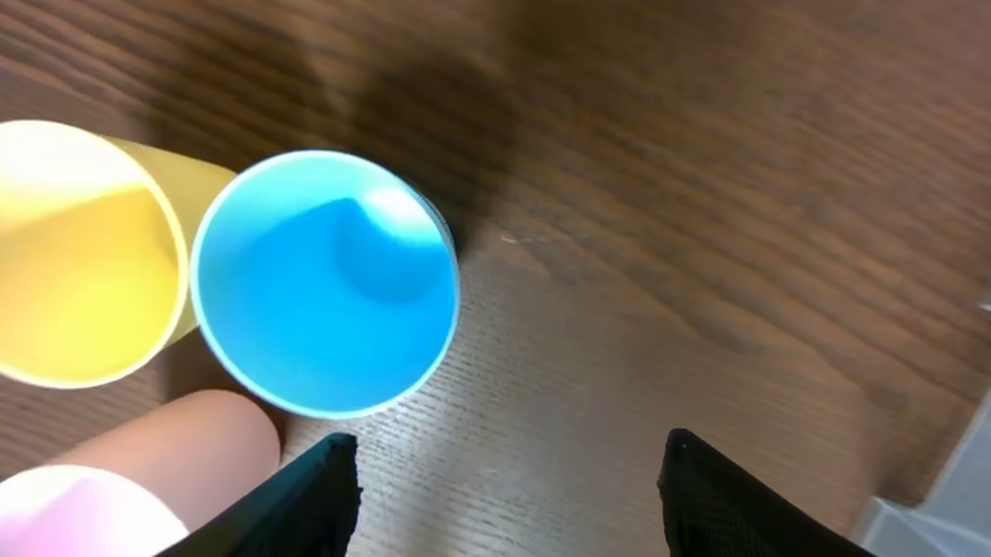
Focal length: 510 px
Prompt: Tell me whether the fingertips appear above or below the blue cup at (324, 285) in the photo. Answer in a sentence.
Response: In the photo, the fingertips are below the blue cup at (324, 285).

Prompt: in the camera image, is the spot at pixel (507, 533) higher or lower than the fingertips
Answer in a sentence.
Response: The spot at pixel (507, 533) is lower in the camera image.

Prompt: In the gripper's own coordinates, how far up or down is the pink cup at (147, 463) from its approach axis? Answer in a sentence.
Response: The up/down move of the end effector in its own frame that lines it up with the pink cup at (147, 463) is 5.6 centimeters down.

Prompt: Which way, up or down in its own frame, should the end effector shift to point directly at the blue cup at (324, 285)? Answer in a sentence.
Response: In the gripper frame, pointing straight at the blue cup at (324, 285) requires the gripper to move down.

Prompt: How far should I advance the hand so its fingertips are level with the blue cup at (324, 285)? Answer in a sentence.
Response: The fingertips would draw even with the blue cup at (324, 285) after a forward move of 11.3 centimeters.

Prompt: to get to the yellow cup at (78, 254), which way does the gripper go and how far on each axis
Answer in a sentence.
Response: Seen from the gripper's frame, the fingertips reach the yellow cup at (78, 254) by moving 14.9 centimeters left, 0.2 centimeters up and 9.1 centimeters forward.

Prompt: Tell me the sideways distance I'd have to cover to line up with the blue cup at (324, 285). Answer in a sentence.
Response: Laterally, the blue cup at (324, 285) lies away from the gripper tips by 7.1 centimeters left.

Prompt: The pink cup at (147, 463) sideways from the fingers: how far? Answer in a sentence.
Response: The sideways correction needed to align the end effector with the pink cup at (147, 463) is 11.6 centimeters left.

